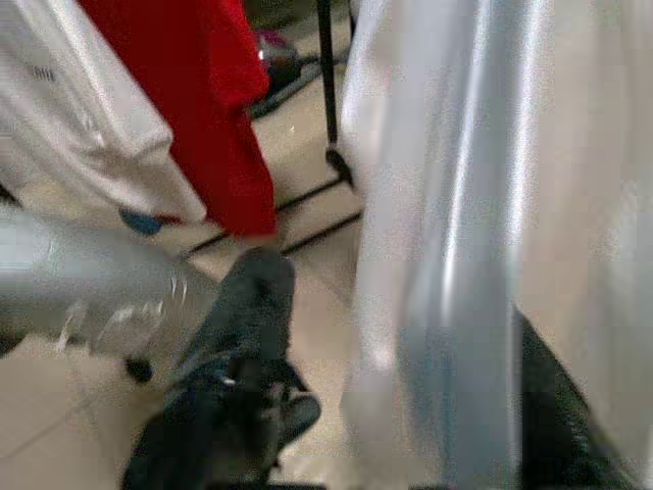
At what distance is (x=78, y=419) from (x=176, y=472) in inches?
37.44

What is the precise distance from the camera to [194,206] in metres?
0.747

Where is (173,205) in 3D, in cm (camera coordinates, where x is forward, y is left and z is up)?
(73.1, 27.2, 5.9)

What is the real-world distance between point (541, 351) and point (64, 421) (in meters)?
1.044

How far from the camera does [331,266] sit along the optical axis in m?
0.930

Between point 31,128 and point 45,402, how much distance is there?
1.936ft

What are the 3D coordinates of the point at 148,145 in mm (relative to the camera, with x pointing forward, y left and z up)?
(581, 253, 132)

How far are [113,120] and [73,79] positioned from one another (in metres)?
0.070

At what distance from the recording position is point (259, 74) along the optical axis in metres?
0.601

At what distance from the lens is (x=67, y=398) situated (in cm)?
87.5

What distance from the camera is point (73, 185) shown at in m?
0.712

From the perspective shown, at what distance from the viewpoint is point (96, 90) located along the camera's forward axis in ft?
1.739

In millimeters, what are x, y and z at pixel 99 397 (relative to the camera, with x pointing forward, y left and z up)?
(867, 482, -338)

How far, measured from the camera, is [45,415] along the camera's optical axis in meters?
0.864

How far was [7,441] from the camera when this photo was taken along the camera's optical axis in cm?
84.9

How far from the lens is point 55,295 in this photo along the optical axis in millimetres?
300
